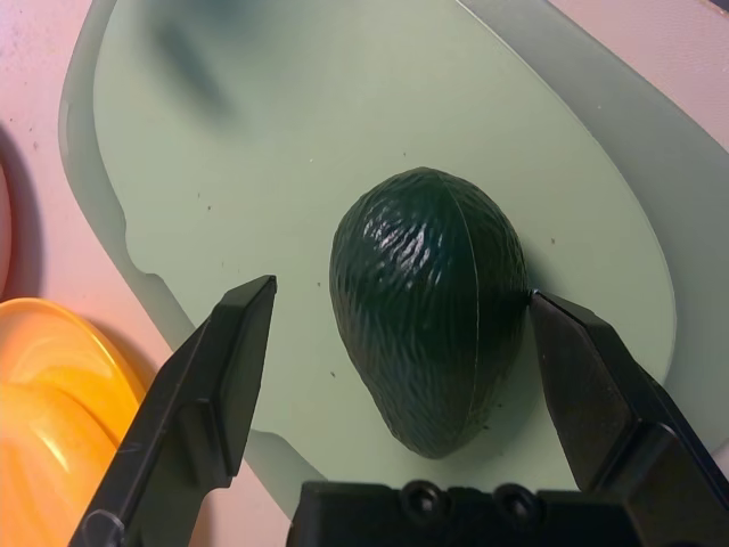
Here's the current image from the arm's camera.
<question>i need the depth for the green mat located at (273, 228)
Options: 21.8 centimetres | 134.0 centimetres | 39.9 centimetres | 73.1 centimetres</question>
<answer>21.8 centimetres</answer>
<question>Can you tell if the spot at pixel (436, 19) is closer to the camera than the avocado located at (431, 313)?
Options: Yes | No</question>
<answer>No</answer>
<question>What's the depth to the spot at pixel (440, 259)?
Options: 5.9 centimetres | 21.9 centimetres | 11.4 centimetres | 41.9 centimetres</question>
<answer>11.4 centimetres</answer>
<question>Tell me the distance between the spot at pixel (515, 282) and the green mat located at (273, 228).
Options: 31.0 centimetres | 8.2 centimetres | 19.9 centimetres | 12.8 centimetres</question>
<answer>12.8 centimetres</answer>
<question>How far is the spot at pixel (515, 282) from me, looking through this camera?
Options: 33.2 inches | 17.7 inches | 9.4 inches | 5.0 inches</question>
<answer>5.0 inches</answer>
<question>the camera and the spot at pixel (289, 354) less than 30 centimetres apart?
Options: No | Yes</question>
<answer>Yes</answer>
